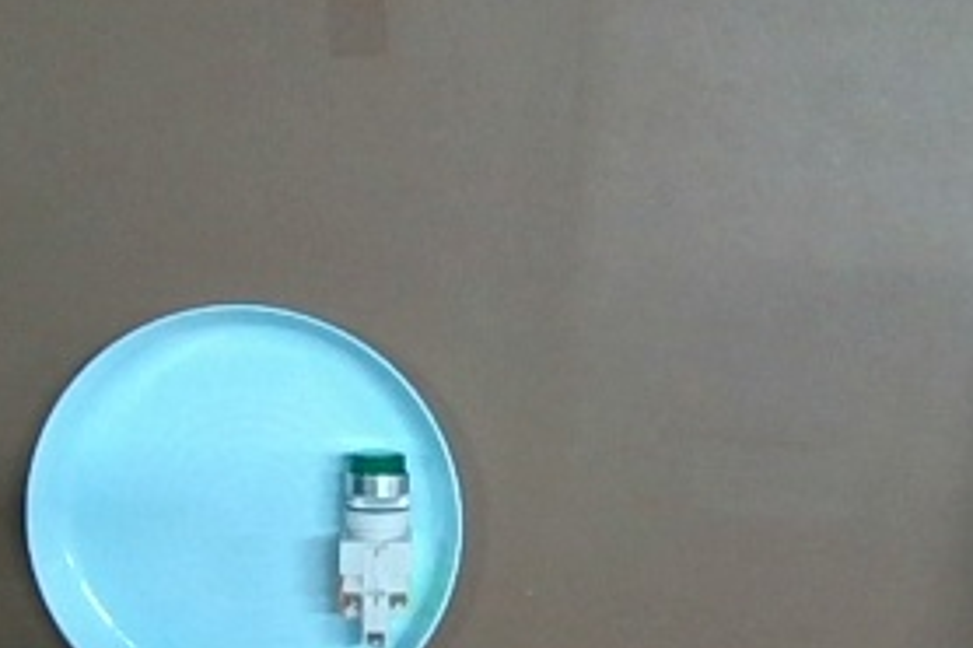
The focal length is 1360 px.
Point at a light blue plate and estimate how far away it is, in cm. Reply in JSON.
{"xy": [183, 492], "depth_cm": 58.5}
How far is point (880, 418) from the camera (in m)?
0.588
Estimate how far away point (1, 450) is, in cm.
58.6
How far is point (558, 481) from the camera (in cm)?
59.1
